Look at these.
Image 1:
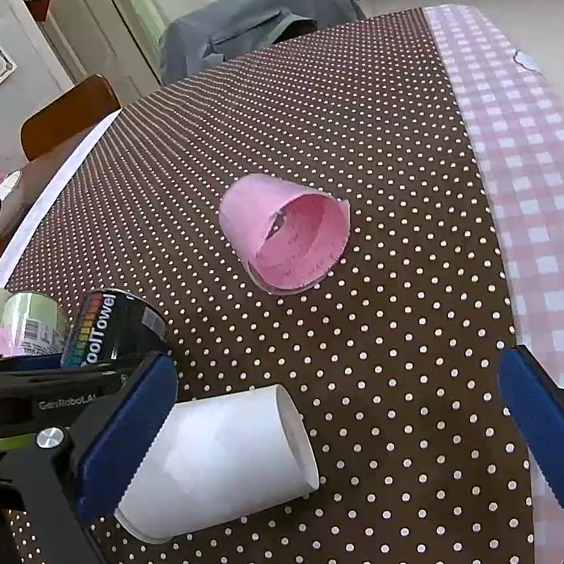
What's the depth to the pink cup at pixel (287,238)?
about 0.237m

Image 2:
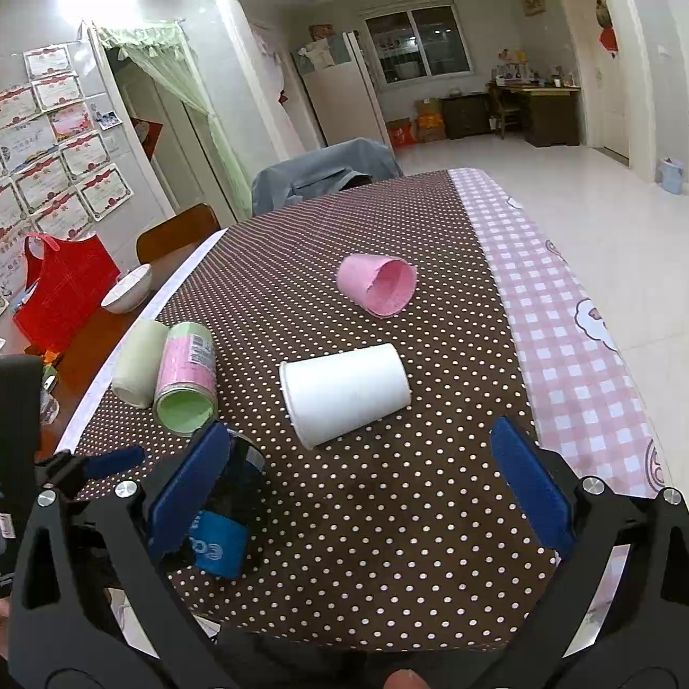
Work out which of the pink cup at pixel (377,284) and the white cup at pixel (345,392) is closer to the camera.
the white cup

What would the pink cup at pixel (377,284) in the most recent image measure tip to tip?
about 0.087m

